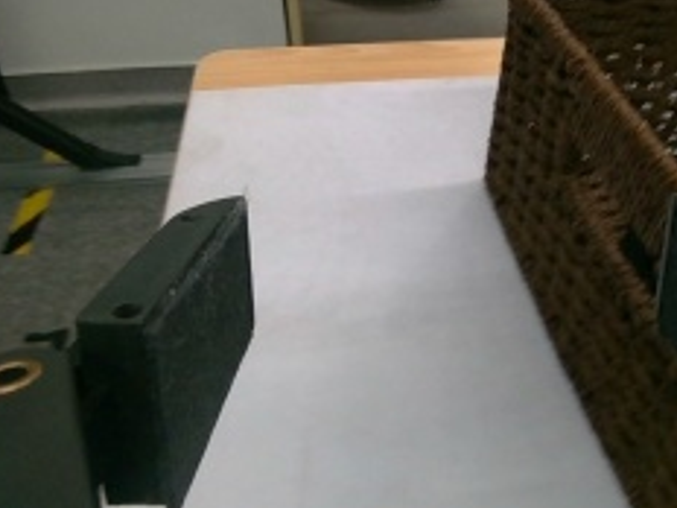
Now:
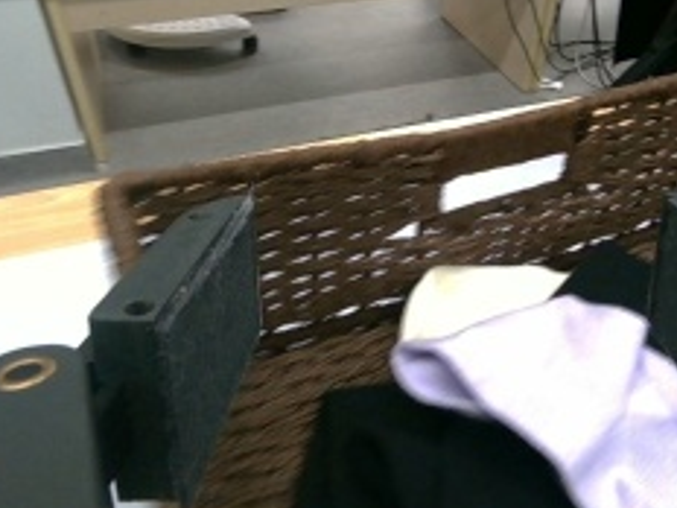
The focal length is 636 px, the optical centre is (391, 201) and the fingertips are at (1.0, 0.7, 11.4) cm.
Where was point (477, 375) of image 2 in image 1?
out of view
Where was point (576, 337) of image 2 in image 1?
out of view
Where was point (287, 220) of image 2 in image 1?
[631, 45]
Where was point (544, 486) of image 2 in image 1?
out of view
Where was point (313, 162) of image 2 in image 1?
out of view
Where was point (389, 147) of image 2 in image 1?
out of view
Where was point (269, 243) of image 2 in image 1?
[611, 65]
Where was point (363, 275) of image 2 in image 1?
[675, 114]
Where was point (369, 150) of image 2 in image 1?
out of view
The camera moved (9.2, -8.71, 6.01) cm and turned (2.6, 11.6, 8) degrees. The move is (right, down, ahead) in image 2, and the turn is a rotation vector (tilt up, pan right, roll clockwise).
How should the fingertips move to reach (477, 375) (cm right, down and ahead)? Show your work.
Same point in image 1: out of view, so can't triangulate
Estimated depth ≈ 26.3 cm
Right of the camera = (x − centre x) × depth ÷ focal length = (477 − 391) × 26.3 ÷ 636 = 3.6 cm
Down from the camera = (y − centre y) × depth ÷ focal length = (375 − 201) × 26.3 ÷ 636 = 7.2 cm
From the fingertips = (right, down, depth) − fingertips = (3.6, 7.2, 26.3) − (1.0, 0.7, 11.4) = (2.6, 6.5, 14.9) cm
Between the fingers? no
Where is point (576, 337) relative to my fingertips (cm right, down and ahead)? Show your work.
Same point in image 1: out of view, so can't triangulate
Estimated depth ≈ 28.4 cm
Right of the camera = (x − centre x) × depth ÷ focal length = (576 − 391) × 28.4 ÷ 636 = 8.3 cm
Down from the camera = (y − centre y) × depth ÷ focal length = (337 − 201) × 28.4 ÷ 636 = 6.1 cm
From the fingertips = (right, down, depth) − fingertips = (8.3, 6.1, 28.4) − (1.0, 0.7, 11.4) = (7.3, 5.4, 17.0) cm
Between the fingers? no
